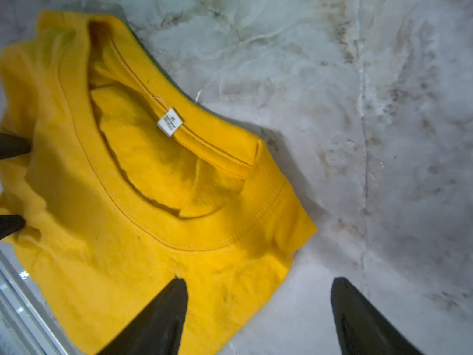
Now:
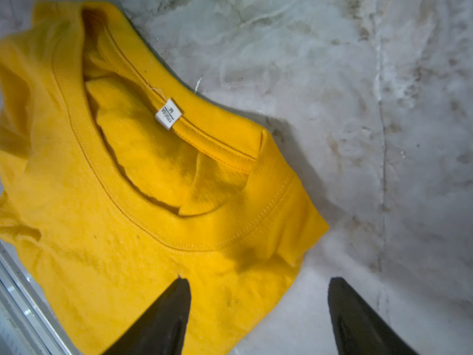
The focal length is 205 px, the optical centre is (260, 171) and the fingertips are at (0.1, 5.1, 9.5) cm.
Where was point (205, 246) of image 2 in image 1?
[204, 246]
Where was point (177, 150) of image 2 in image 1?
[178, 156]
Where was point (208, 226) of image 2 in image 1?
[206, 228]
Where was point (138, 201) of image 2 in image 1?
[140, 203]
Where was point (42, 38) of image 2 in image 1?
[49, 47]
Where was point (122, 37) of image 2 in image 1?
[126, 48]
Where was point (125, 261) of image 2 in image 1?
[126, 261]
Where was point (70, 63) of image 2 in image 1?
[76, 72]
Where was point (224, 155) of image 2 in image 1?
[222, 162]
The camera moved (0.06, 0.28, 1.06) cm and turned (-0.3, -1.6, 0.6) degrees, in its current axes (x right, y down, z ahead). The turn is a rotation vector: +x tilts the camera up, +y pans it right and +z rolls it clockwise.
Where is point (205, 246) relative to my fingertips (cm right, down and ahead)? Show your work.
Same point in image 1: (204, 246)
Lens distortion: small
With the camera's turn undone = (204, 246) rotated by (0.3, 1.6, -0.6) degrees = (211, 245)
Disparity in x = 211 - 205 = 6 px, too small to triangulate
Depth by eye ~ 11.7 cm
Right of the camera ~ -3.1 cm
Down from the camera ~ 4.0 cm
Offset = (right, down, depth) - fingertips = (-3.1, 4.0, 11.7) - (0.1, 5.1, 9.5) = (-3.2, -1.1, 2.2) cm
If I closed now, would that point be between the fingertips? no
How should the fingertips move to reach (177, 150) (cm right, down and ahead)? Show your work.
Same point in image 1: (178, 156)
Lens distortion: small
With the camera's turn undone = (178, 156) rotated by (0.3, 1.6, -0.6) degrees = (184, 156)
Disparity in x = 184 - 177 = 7 px, too small to triangulate
Depth by eye ~ 12.5 cm
Right of the camera = (x - centre x) * depth / focal length = (177 - 260) * 12.5 / 205 = -5.1 cm
Down from the camera = (y - centre y) * depth / focal length = (150 - 171) * 12.5 / 205 = -1.3 cm
Offset = (right, down, depth) - fingertips = (-5.1, -1.3, 12.5) - (0.1, 5.1, 9.5) = (-5.2, -6.4, 3.0) cm
If I closed now, would that point be between the fingertips? no
